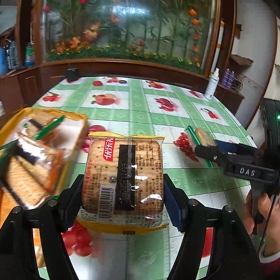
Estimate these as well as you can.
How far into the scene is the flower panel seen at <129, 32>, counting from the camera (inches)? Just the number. 37.3
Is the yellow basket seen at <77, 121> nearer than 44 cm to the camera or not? Yes
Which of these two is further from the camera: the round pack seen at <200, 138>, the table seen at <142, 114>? table
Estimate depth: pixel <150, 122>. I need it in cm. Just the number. 34.6
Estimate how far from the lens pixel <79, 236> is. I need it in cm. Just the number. 12.9
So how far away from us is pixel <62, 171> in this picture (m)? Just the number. 0.159
